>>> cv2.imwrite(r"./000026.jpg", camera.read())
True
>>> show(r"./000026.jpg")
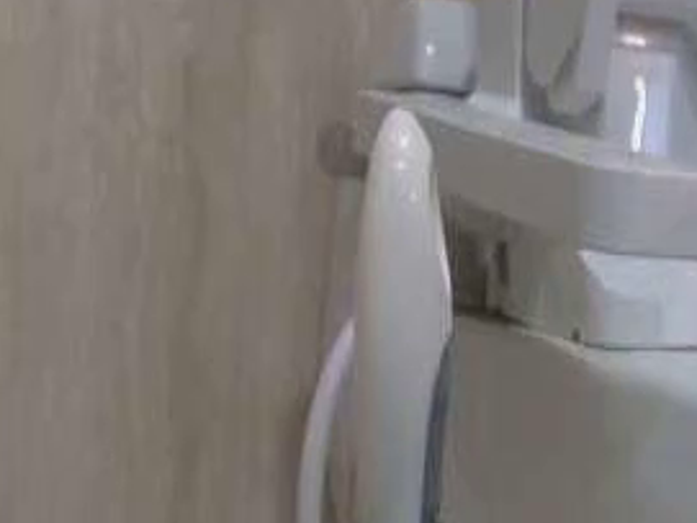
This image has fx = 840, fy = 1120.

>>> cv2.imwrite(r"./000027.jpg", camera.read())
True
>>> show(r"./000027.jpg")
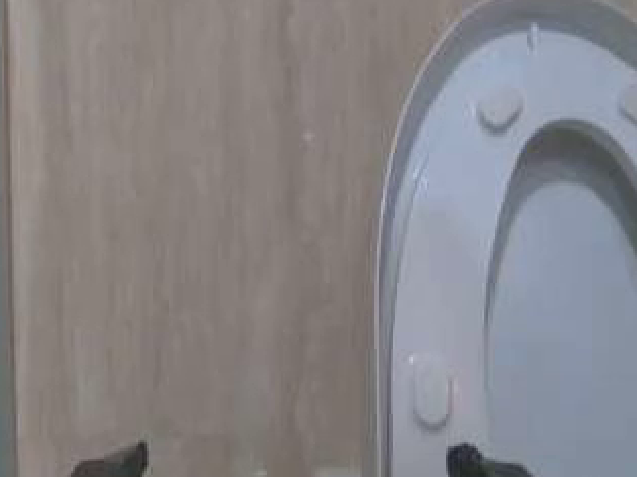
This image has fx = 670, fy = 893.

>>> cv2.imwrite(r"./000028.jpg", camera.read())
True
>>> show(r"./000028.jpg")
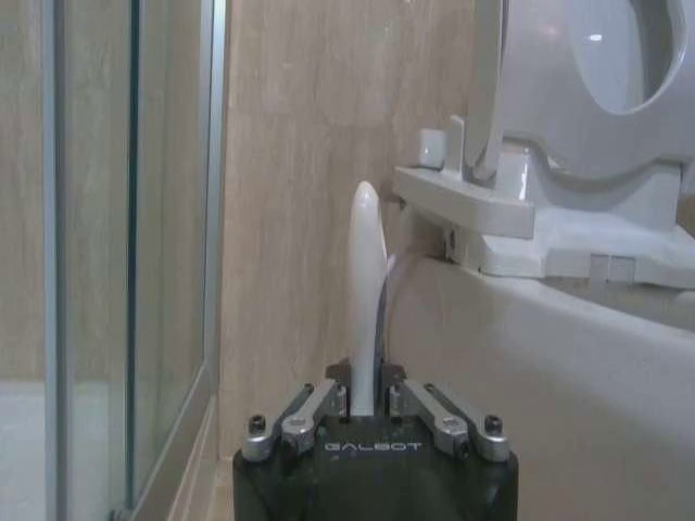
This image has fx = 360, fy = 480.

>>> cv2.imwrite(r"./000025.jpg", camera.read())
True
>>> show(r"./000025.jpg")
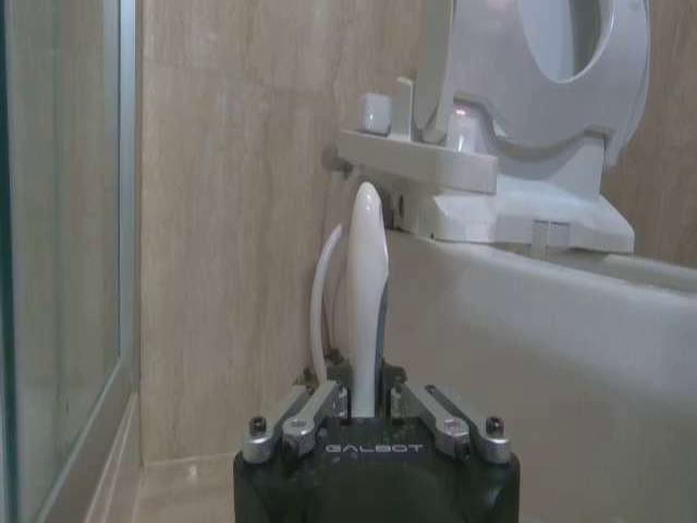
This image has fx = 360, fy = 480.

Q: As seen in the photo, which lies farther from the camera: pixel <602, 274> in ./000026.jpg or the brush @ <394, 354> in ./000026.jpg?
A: Probably pixel <602, 274> in ./000026.jpg.
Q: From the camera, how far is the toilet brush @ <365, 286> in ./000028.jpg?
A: 17.0 cm from the camera.
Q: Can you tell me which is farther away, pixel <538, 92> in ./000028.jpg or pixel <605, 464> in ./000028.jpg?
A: Pixel <538, 92> in ./000028.jpg, it's more distant.
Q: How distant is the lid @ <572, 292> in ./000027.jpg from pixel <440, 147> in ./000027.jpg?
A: The distance is about 16.6 cm.
